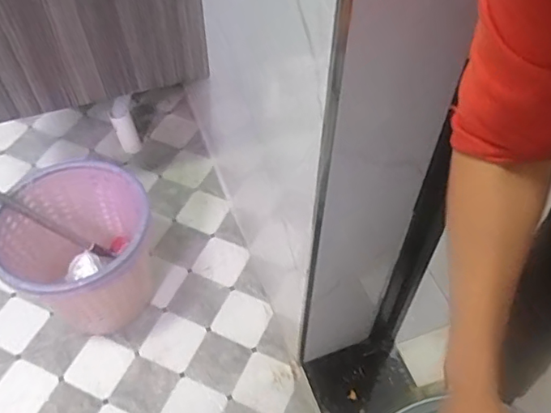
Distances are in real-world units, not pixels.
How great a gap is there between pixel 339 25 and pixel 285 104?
38.94 inches

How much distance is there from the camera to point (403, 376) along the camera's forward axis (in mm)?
1027

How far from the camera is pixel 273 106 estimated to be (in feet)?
4.642

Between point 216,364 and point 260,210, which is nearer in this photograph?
point 216,364

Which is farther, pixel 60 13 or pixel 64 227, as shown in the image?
pixel 64 227

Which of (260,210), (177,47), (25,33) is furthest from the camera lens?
(260,210)

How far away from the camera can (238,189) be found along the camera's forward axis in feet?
4.446

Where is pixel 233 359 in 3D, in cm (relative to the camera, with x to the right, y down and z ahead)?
(-8.4, 30.9, 108.0)

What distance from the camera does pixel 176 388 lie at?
103.9 cm

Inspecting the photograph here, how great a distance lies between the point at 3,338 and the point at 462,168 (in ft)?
3.418

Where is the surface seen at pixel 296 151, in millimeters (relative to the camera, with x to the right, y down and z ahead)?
(57, -144, 1411)

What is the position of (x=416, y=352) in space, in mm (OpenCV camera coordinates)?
(279, 288, 1052)

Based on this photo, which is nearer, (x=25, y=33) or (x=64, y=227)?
(x=25, y=33)

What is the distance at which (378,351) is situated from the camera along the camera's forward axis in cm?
105.8

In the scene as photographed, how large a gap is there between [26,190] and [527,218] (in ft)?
3.039

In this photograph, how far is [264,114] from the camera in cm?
142.0

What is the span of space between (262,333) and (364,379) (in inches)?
8.89

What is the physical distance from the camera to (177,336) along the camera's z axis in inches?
44.08

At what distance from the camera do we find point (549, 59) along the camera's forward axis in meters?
0.298

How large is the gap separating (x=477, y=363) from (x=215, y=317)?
2.529ft

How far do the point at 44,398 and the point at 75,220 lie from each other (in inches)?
14.02

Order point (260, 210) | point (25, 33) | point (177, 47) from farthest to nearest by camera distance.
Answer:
1. point (260, 210)
2. point (177, 47)
3. point (25, 33)

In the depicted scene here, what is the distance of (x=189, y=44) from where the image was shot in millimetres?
1087
